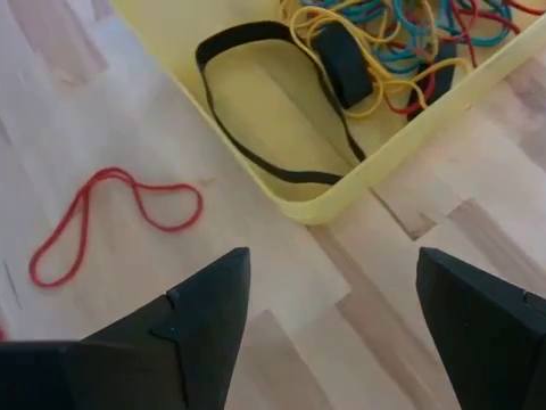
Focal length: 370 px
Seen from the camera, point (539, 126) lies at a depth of 0.210 metres.
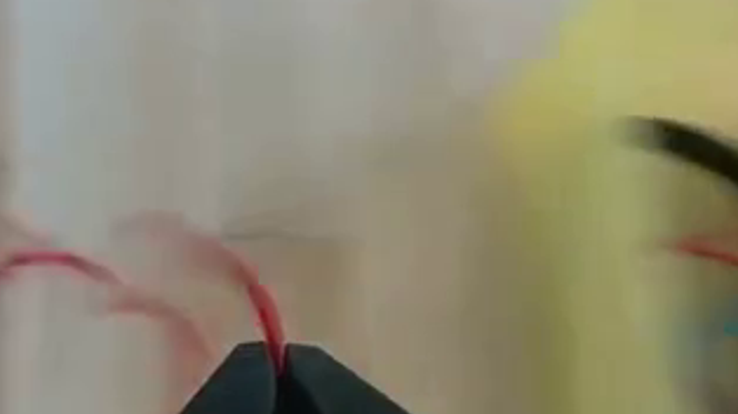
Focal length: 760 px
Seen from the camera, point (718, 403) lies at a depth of 0.221 metres.
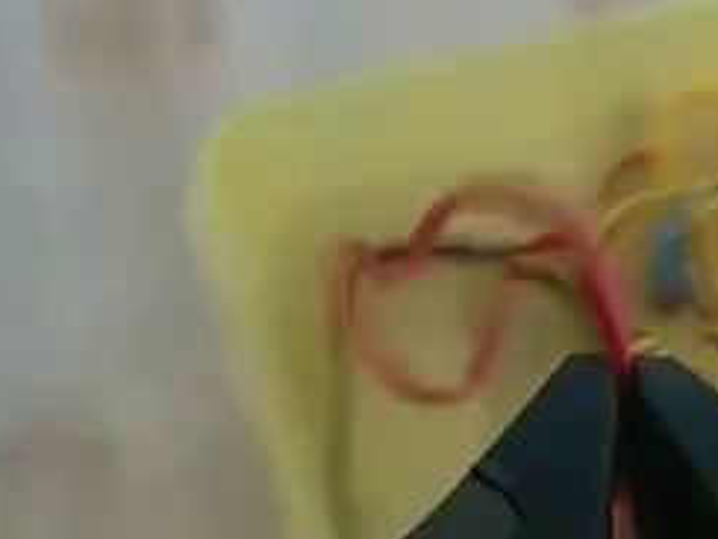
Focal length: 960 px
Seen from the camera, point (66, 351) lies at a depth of 0.246 metres.
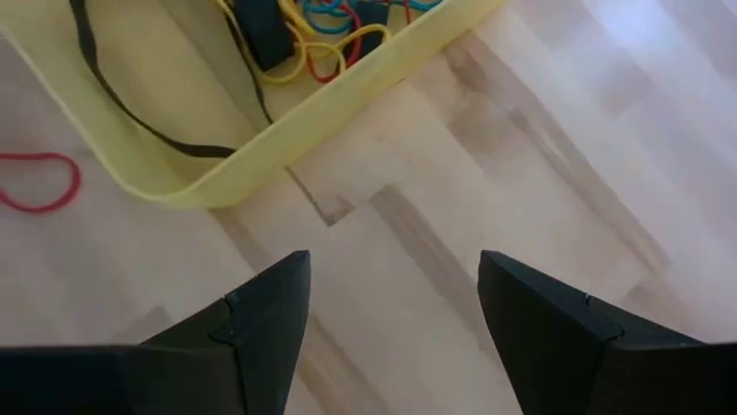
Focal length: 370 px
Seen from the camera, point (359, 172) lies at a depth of 0.204 metres.
